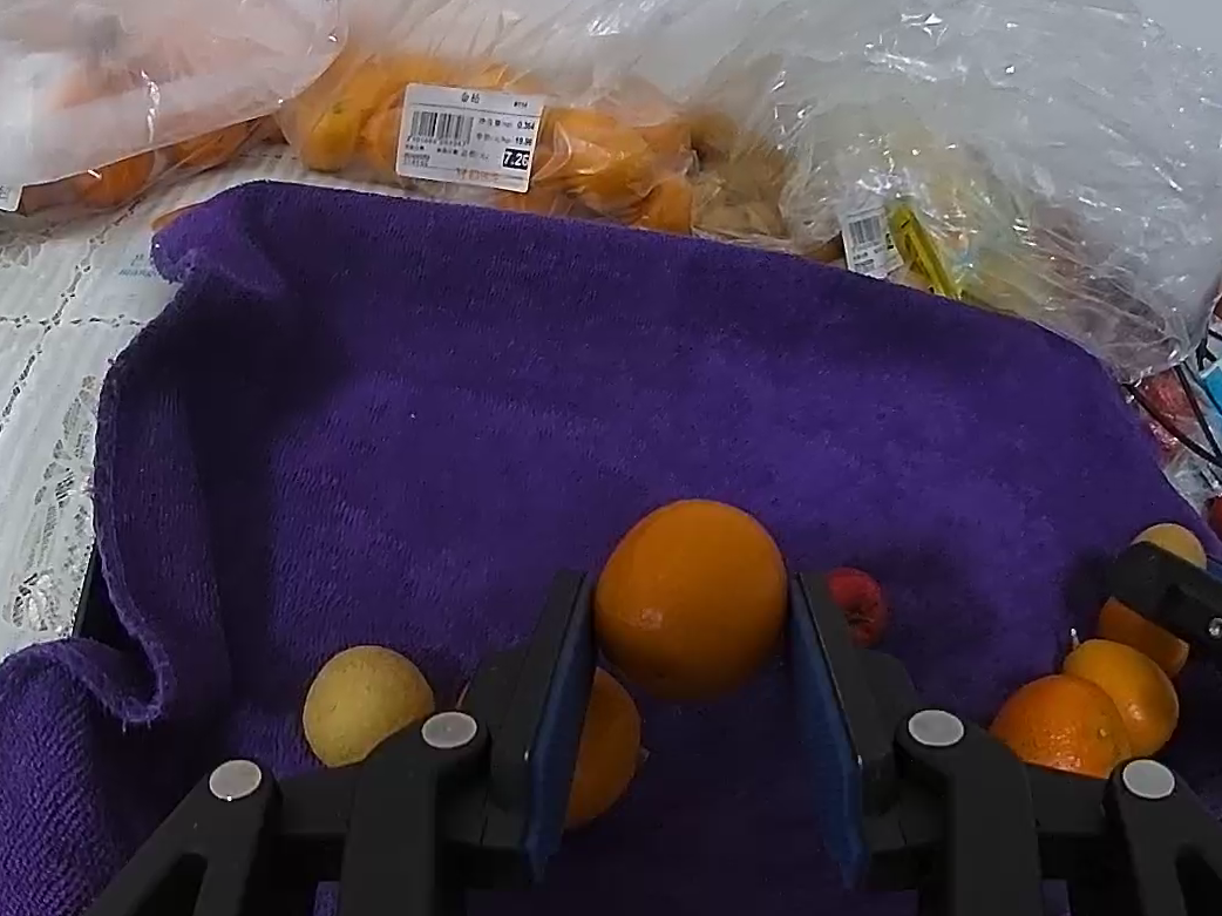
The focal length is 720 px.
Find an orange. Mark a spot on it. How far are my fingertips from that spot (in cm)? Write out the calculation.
Where the fingertips would meet: at (688, 597), depth ≈ 13.1 cm
Orange: at (690, 594), depth ≈ 10.4 cm
Forward = object depth - fingertip depth = 10.4 - 13.1 = -2.7 cm
Right of the fingertips ≈ 0.0 cm
Down from the fingertips ≈ -0.8 cm
Straight-line distance = √(forward² + right² + down²) = √((-2.7)² + 0.0² + (-0.8)²) = 2.8 cm
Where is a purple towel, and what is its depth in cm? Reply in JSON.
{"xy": [378, 414], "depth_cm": 17.8}
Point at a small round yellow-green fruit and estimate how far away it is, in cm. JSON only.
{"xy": [371, 690], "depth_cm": 11.0}
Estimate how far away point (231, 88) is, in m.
0.13
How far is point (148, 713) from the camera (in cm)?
8.1
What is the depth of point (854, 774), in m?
0.07
